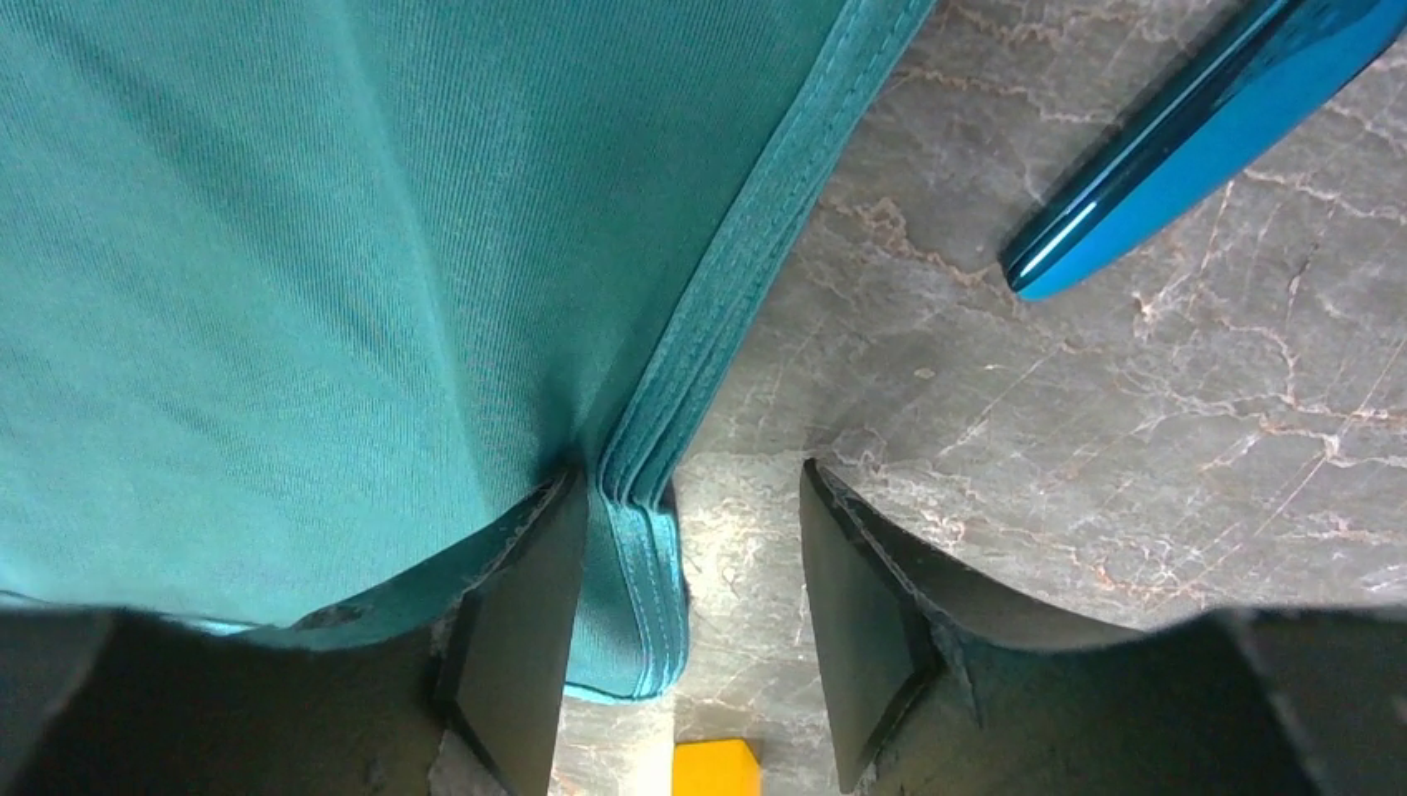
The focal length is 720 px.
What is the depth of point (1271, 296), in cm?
12.0
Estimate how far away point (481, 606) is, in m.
0.080
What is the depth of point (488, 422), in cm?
14.2
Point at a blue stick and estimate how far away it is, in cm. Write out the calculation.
Position in the image: (1197, 143)
Endpoints: (1160, 89), (1235, 175)
Span in pixels = sqrt((1235 - 1160)**2 + (175 - 89)**2) = 114 px
True span ~ 1.6 cm
Distance from the camera = focal length * true span / span in pixels = 720 * 1.6 / 114 = 10.1 cm
